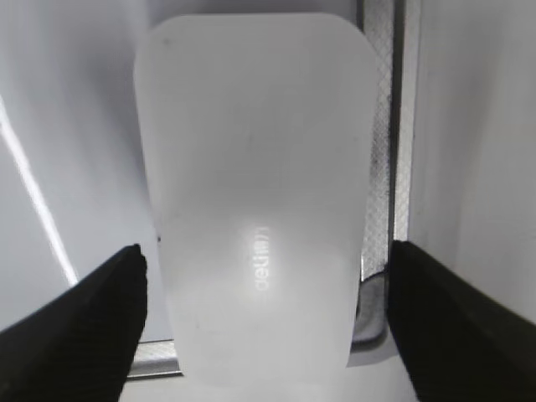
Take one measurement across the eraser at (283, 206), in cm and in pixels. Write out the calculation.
Physical size ≈ 6.1 cm
Edge pixels: (152, 206), (364, 206)
Size in pixels = 364 − 152 = 212 px
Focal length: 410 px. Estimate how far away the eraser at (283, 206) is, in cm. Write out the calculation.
Depth = focal length × physical size ÷ size in pixels = 410 × 6.1 ÷ 212 = 11.8 cm
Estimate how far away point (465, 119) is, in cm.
15.1
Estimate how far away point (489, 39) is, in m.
0.138
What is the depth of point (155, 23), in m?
0.127
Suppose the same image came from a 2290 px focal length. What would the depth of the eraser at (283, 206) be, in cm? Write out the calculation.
Depth = focal length × physical size ÷ size in pixels = 2290 × 6.1 ÷ 212 = 65.9 cm
